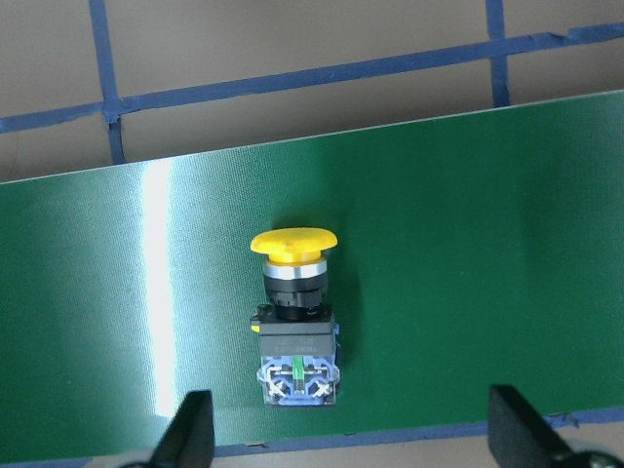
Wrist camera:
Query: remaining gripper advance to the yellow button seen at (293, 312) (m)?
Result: About 0.046 m
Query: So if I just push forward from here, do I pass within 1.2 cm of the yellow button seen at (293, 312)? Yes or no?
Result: No
